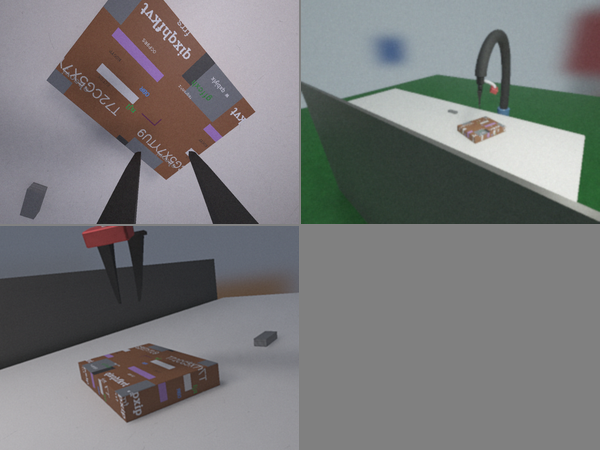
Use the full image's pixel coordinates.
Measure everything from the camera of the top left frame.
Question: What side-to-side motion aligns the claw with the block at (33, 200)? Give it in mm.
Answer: Approximately 240mm left.

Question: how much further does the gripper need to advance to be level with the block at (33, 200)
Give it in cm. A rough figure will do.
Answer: Close to 13cm.

